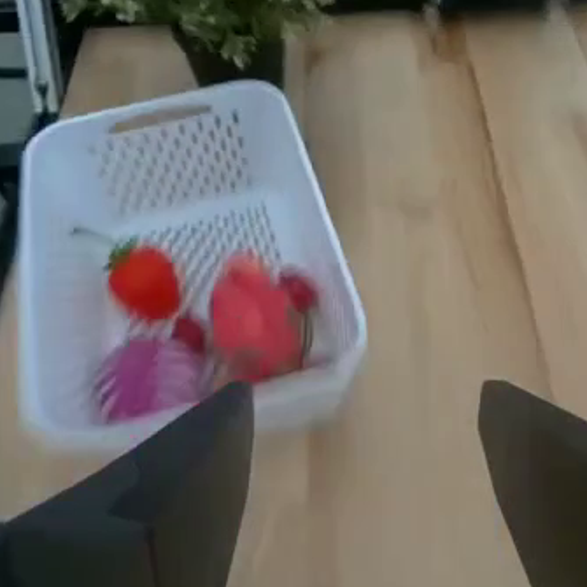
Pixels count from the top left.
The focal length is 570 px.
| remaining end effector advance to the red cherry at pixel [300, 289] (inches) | 8.4 |
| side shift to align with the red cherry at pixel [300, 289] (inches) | 0.9 to the left |
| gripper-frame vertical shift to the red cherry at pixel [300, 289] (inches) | 2.1 down |
